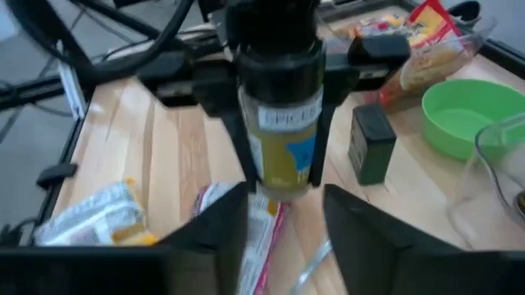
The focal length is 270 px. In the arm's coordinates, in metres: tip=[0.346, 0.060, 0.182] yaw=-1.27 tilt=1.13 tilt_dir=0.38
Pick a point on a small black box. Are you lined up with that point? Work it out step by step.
Small black box: at (373, 142)
Going straight down, the gripper lands: below the picture
Offset right in the picture ~ 0.083 m
Offset up in the picture ~ 0.128 m
Picture right, in the arm's axes = (cos(yaw), sin(yaw)) = (cos(-1.27), sin(-1.27)) = (0.296, -0.955)
Picture up, in the arm's axes = (-sin(yaw), cos(yaw)) = (0.955, 0.296)
Move = offset right * picture right + offset up * picture up = 0.083 * (0.296, -0.955) + 0.128 * (0.955, 0.296) = (0.147, -0.041) m
New position = tip + move = (0.346, 0.060) + (0.147, -0.041) = (0.493, 0.019) m
Length of the move = sqrt(0.147**2 + (-0.041)**2) = 0.153 m
Lined up (within 0.02 m)? 0.153 >= 0.02, so no
